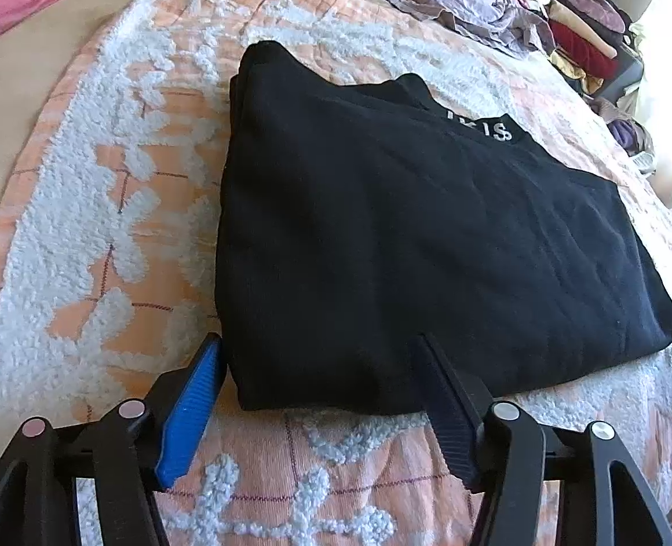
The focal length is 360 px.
Q1. Give me the range from the camera to the point at [444, 204]. (in centimeters)
A1. about 18.1 cm

Q2. I'm trying to figure out if the point at [279, 126] or the point at [222, 445] is closer to the camera. Which?
A2. the point at [222, 445]

Q3. Along the viewing direction, how far away is the folded garment at [411, 243]? (in centimeters)
A3. about 16.0 cm

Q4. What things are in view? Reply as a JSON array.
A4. ["black folded garment", "patterned bedspread", "pile of clothes", "crumpled lavender-grey cloth", "gripper fingers"]

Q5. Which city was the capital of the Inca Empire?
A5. Cusco was the capital of the Inca Empire.

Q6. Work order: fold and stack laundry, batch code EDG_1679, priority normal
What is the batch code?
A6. EDG_1679

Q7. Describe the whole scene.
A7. A black garment with pale lettering near its top edge lies folded on a peach bedspread with fluffy white tufting. Two black gripper fingers reach in from the bottom, one showing a blue ribbed pad. More clothes are piled at the upper right.

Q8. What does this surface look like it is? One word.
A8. Bed

Q9. Range to the quilt at [86, 243]? (in centimeters)
A9. about 13.7 cm

